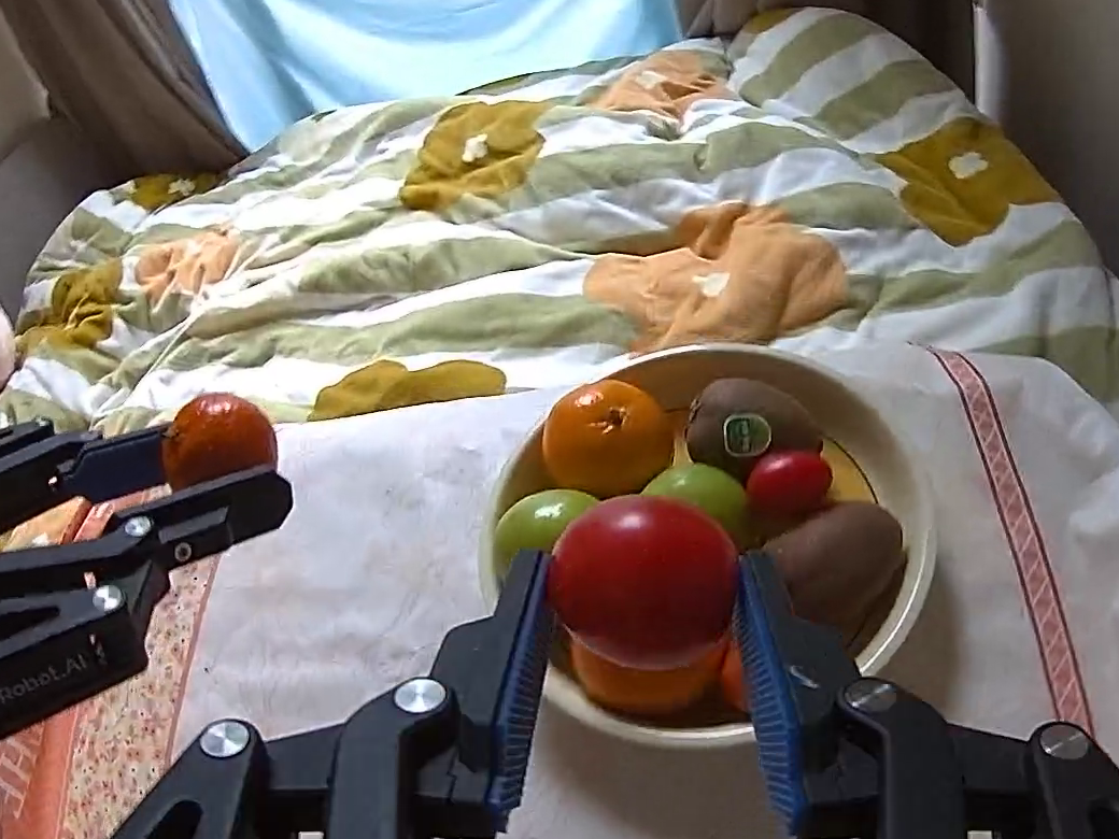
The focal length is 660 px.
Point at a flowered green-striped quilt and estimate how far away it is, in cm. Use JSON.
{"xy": [796, 185], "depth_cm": 73.0}
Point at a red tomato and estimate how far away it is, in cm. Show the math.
Position in the image: (640, 573)
Edge pixels: (549, 568), (734, 594)
Apparent span = √((734 - 549)² + (594 - 568)²) = 187 px
Real span ≈ 3.2 cm
Depth = focal length × real span / apparent span = 660 × 3.2 / 187 = 11.3 cm
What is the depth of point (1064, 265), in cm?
54.4
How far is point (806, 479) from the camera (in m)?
0.262
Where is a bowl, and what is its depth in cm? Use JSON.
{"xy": [862, 448], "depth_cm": 30.3}
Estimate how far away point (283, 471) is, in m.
0.389
